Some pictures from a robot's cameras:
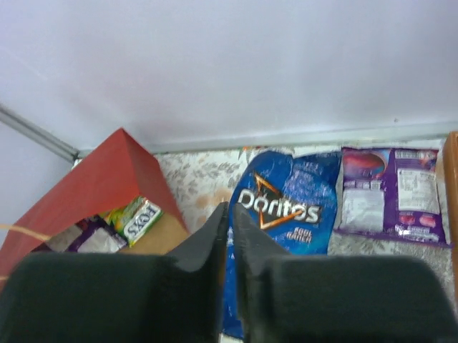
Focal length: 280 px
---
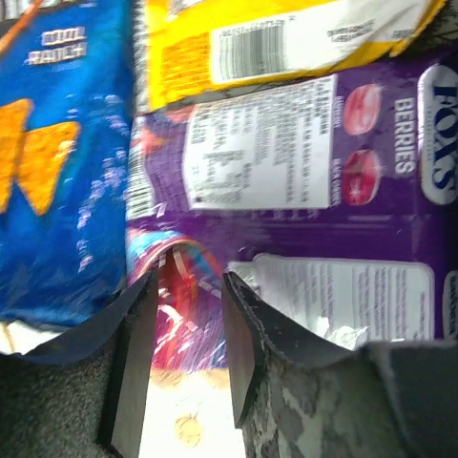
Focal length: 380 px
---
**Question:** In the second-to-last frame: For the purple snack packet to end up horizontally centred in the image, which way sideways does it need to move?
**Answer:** Left.

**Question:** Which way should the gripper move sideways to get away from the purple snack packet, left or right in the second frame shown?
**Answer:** Left.

